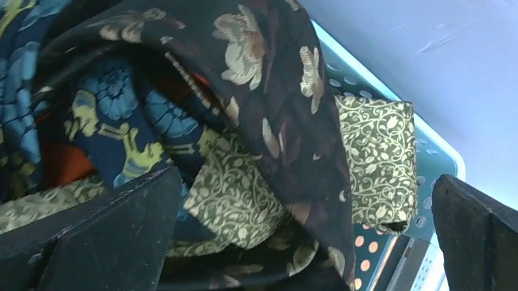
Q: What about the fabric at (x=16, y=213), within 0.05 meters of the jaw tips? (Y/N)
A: N
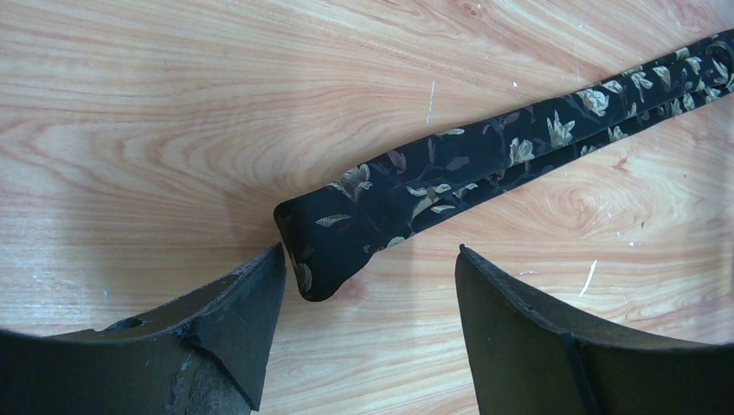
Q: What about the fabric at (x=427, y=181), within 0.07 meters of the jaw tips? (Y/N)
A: Y
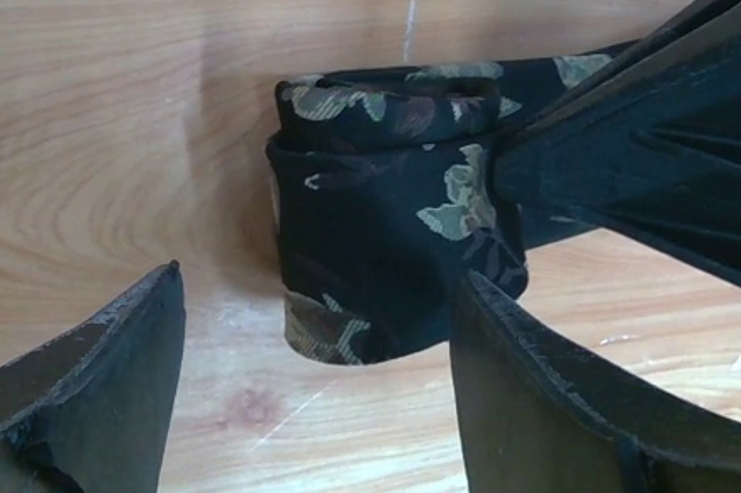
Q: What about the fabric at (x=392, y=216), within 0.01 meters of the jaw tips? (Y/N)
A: N
